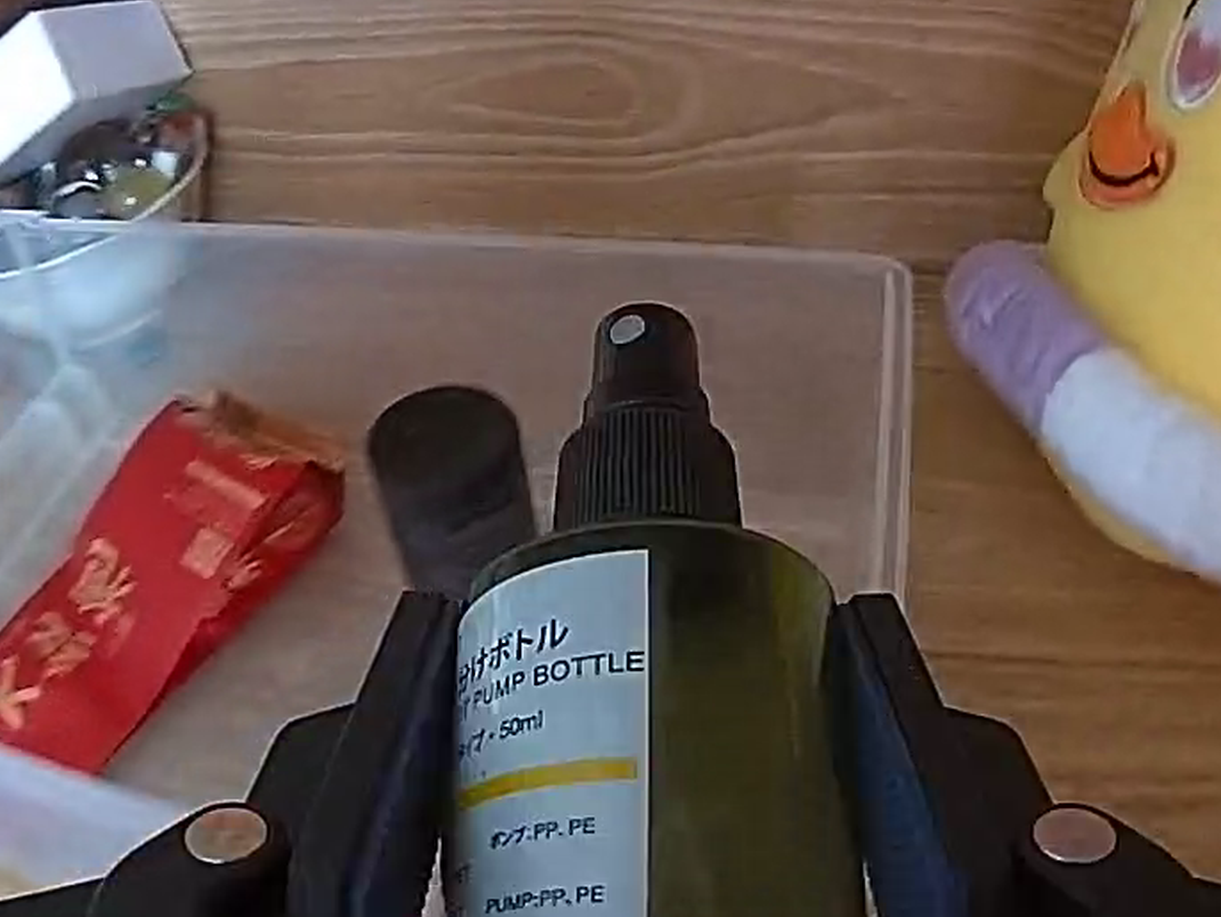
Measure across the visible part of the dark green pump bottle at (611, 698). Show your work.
Actual size: about 3.3 cm
Opposite edges: (460, 698), (823, 698)
Size in pixels = 823 - 460 = 363 px
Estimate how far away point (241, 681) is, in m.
0.248
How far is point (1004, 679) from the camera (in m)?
0.239
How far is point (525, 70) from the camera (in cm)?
35.6
